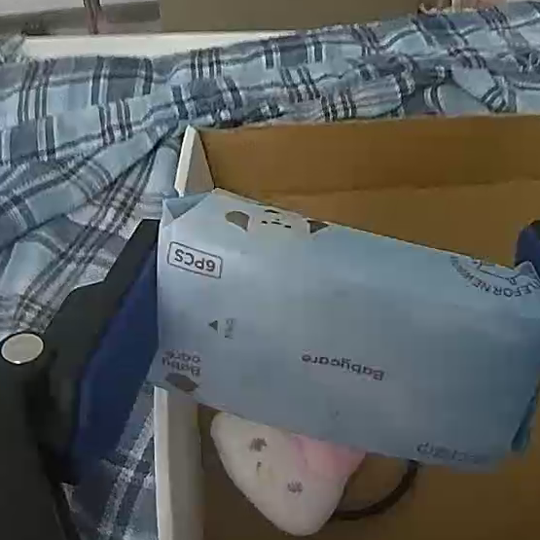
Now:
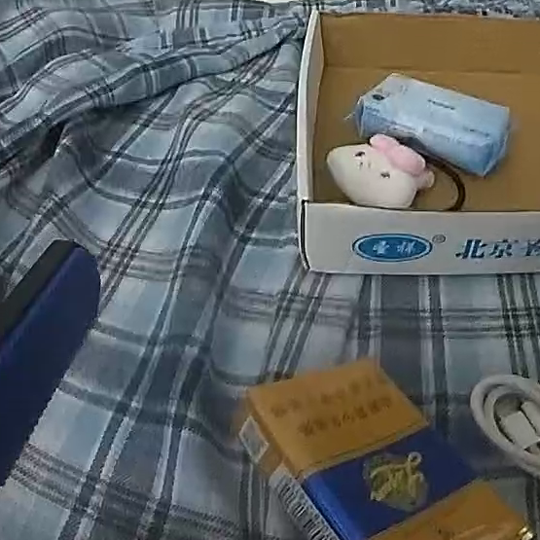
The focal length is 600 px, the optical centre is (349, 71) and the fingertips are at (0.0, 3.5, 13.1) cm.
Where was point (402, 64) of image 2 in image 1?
[325, 183]
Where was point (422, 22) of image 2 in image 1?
[353, 131]
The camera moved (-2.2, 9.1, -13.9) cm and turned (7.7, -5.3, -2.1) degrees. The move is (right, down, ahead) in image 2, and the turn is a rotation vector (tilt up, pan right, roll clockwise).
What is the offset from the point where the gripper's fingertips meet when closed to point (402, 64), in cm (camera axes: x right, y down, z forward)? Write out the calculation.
Match in image 1: (325, 183)
Lens distortion: small
Without the rotation = (325, 183) rotated by (-7.7, 5.3, 2.1) degrees = (375, 269)
Parallax in y = 269 - 64 = 205 px
Pixels from centre = 269 - 71 = 198 px
Depth = (focal length * move down - pixels from centre * move ahead) / parallax = (600 * 9.1 - 198 * (-13.9)) / 205 = (5460 - (-2752.2)) / 205 = 8212.2 / 205 = 40.1 cm
Right of the camera = (x - centre x) * depth / focal length = (402 - 349) * 40.1 / 600 = 3.5 cm
Down from the camera = (y - centre y) * depth / focal length = (64 - 71) * 40.1 / 600 = -0.5 cm
From the fingertips = (right, down, depth) - fingertips = (3.5, -0.5, 40.1) - (0.0, 3.5, 13.1) = (3.5, -4.0, 27.0) cm
Between the fingers? no
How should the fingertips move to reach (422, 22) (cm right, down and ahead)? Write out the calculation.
Match in image 1: (353, 131)
Lens distortion: small
Without the rotation = (353, 131) rotated by (-7.7, 5.3, 2.1) degrees = (406, 216)
Parallax in y = 216 - 22 = 194 px
Pixels from centre = 216 - 71 = 145 px
Depth = (focal length * move down - pixels from centre * move ahead) / parallax = (600 * 9.1 - 145 * (-13.9)) / 194 = (5460 - (-2015.5)) / 194 = 7475.5 / 194 = 38.5 cm
Right of the camera = (x - centre x) * depth / focal length = (422 - 349) * 38.5 / 600 = 4.7 cm
Down from the camera = (y - centre y) * depth / focal length = (22 - 71) * 38.5 / 600 = -3.1 cm
From the fingertips = (right, down, depth) - fingertips = (4.7, -3.1, 38.5) - (0.0, 3.5, 13.1) = (4.7, -6.6, 25.4) cm
Between the fingers? no
